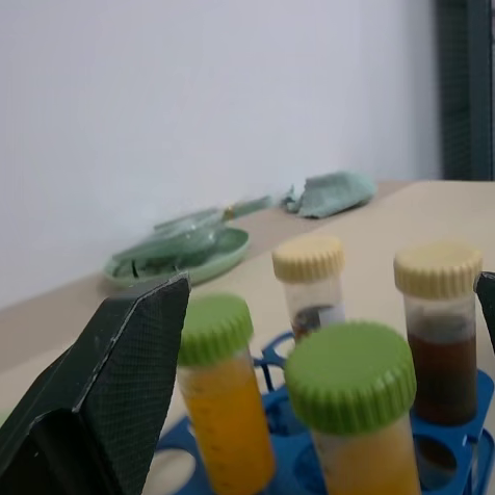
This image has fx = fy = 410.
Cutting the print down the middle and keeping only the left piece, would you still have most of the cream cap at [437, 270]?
no
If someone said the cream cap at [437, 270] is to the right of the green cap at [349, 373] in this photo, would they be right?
yes
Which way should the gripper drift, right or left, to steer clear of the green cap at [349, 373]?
left
